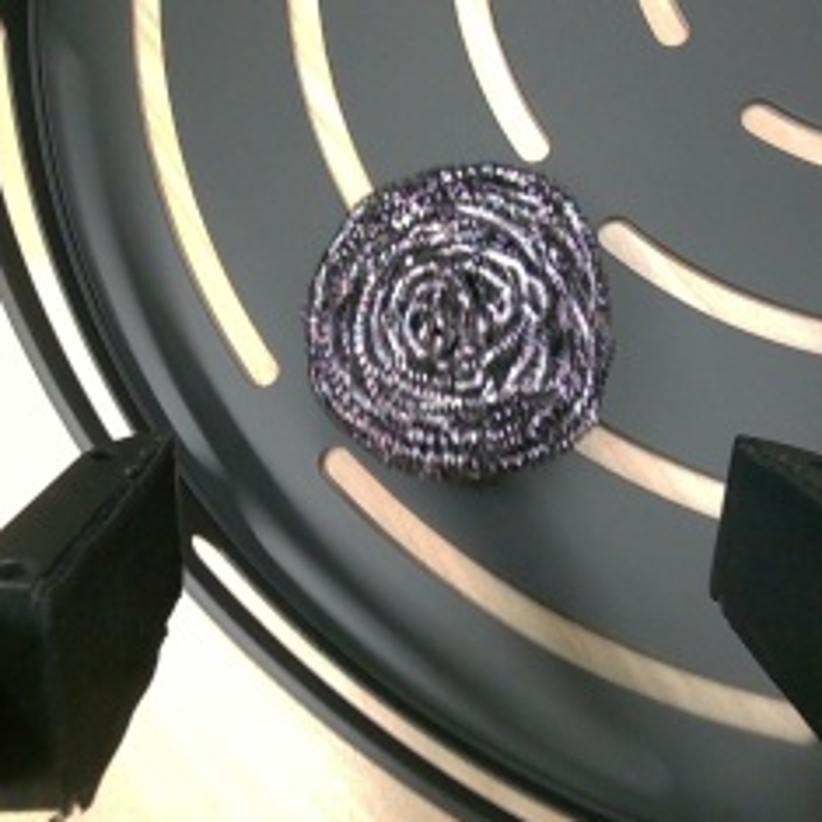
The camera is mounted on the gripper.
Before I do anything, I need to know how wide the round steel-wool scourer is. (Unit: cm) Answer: 5.4 cm
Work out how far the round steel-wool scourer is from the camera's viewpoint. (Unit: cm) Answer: 13.5 cm
